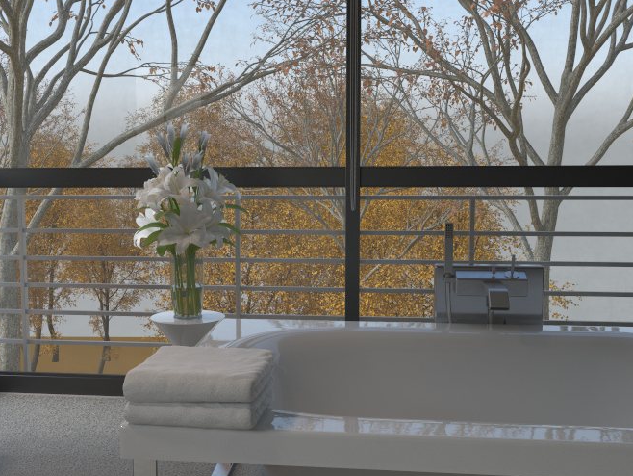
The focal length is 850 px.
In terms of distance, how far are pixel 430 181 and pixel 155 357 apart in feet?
6.43

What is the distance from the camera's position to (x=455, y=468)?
1949 millimetres

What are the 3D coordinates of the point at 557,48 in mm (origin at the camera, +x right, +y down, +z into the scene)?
(1490, -1173, 5424)

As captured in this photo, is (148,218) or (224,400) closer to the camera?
(224,400)

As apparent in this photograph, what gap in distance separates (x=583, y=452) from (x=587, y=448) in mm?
12

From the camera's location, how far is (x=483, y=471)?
195 cm

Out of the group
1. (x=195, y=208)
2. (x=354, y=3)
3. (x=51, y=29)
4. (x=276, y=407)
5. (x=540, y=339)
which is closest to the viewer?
(x=276, y=407)

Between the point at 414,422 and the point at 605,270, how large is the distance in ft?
11.7

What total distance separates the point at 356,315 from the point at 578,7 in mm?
14121

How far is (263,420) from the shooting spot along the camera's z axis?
2.05m

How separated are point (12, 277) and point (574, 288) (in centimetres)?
1380

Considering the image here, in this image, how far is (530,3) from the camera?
552cm

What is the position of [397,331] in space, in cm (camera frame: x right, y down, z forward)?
(29, 34, 312)

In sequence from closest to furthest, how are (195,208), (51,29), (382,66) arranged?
(195,208) < (51,29) < (382,66)

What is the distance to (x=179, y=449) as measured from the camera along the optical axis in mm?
1993

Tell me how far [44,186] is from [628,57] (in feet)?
11.8

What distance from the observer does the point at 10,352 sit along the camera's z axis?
16060 millimetres

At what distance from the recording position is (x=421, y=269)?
115 ft

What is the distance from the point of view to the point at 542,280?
3258mm

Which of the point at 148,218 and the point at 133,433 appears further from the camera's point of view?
the point at 148,218

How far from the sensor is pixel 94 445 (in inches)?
130

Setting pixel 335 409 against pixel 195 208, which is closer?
pixel 335 409

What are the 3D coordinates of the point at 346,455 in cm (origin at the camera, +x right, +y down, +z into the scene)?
(7, 50, 196)
